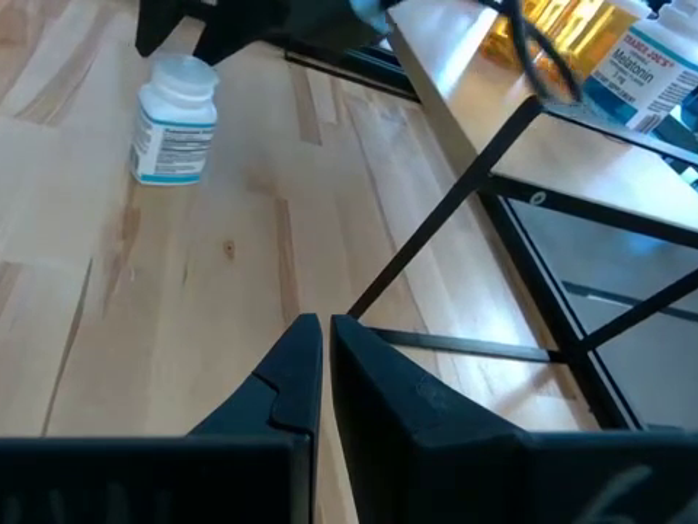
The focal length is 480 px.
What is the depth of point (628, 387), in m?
0.381
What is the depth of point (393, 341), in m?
0.321
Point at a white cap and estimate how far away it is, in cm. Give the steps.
Pixel: (183, 74)
Endpoints: (153, 65), (213, 85)
Apparent span = √((213 - 153)² + (85 - 65)²) = 63 px
Actual span ≈ 3.8 cm
Depth = focal length · actual span / apparent span = 480 · 3.8 / 63 = 29.0 cm
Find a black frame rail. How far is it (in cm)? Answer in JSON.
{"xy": [482, 182], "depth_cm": 20.9}
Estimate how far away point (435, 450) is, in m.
0.052
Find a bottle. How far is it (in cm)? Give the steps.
Pixel: (178, 114)
Endpoints: (167, 183), (183, 55)
Apparent span = √((183 - 167)² + (183 - 55)²) = 129 px
Actual span ≈ 8.7 cm
Depth = focal length · actual span / apparent span = 480 · 8.7 / 129 = 32.4 cm
